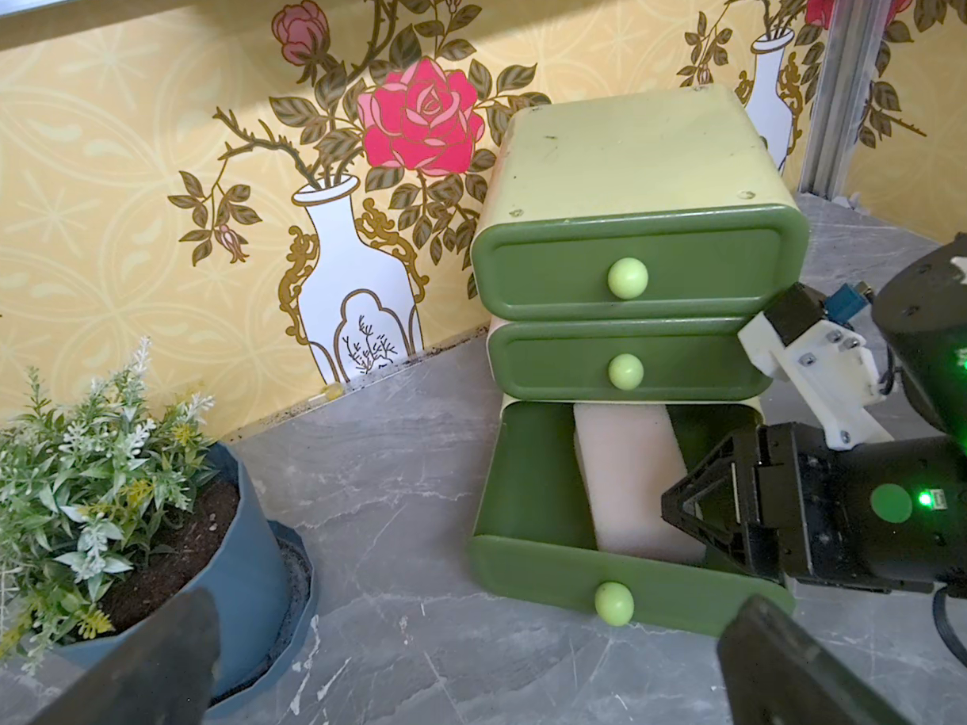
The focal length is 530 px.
Input: Advance the TCP 440 millimetres along its approach direction: would it remain short of the round light green knob seen at (x=627, y=272)? Yes or no?
Output: No.
Input: In this wrist-cam shot, is the round light green knob seen at (x=627, y=272) on the left or the right side of the fingers?
Output: right
Input: Given the gripper's current pointing direction, how far ahead of the fingertips is the green drawer seen at (x=722, y=259) (millimeters)? Digits only.
Output: 210
Input: How far should the hand move laterally to line up with the green drawer seen at (x=722, y=259) (millimeters)? Digits only. Use signs: + is left.
Output: -142
